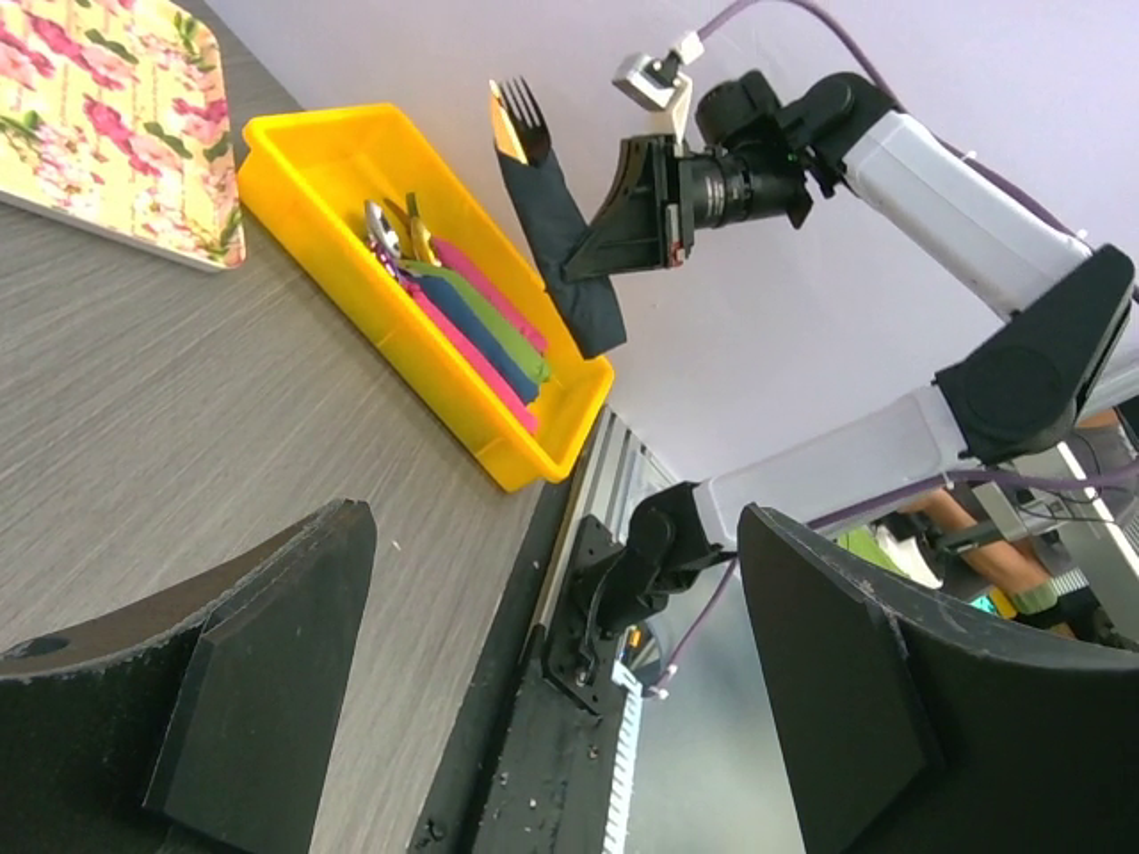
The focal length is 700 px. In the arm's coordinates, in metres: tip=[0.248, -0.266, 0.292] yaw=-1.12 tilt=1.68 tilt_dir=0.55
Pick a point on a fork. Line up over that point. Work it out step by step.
Fork: at (520, 102)
Going straight down, the gripper lands at: (65, 845)
Offset right in the image ≈ 0.013 m
Offset up in the image ≈ 0.440 m
Image right, in the arm's axes = (cos(yaw), sin(yaw)) = (cos(-1.12), sin(-1.12)) = (0.436, -0.900)
Image up, in the arm's axes = (-sin(yaw), cos(yaw)) = (0.900, 0.436)
Move = offset right · image right + offset up · image up = 0.013 · (0.436, -0.900) + 0.440 · (0.900, 0.436) = (0.402, 0.180) m
New position = tip + move = (0.248, -0.266) + (0.402, 0.180) = (0.650, -0.086) m
Distance to move = √(0.402² + 0.180²) = 0.440 m
Lined up before moving (within 0.02 m)? 0.440 ≥ 0.02, so no
